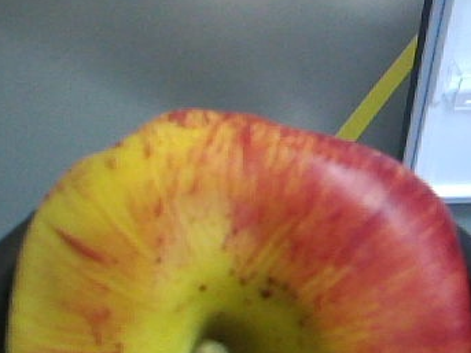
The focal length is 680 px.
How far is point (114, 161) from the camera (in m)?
0.092
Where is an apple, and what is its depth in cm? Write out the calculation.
Location: (236, 278)
Edge pixels: (15, 276), (466, 276)
Apparent span = 466 - 15 = 451 px
True span ≈ 5.8 cm
Distance = focal length × true span / apparent span = 680 × 5.8 / 451 = 8.7 cm
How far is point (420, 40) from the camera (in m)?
1.241
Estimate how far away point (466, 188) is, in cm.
148.0
